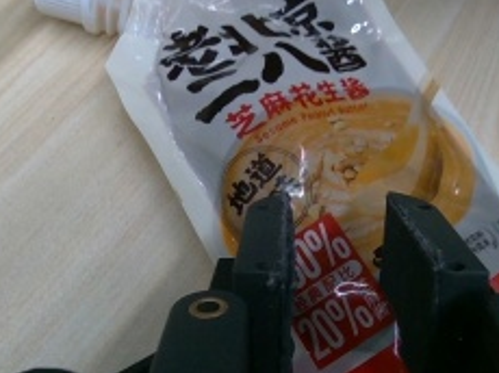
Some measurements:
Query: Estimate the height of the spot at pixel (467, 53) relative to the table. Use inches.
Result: Around 0.0 inches.
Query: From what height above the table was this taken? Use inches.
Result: Around 5.0 inches.
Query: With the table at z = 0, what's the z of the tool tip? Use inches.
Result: Around 0.8 inches.
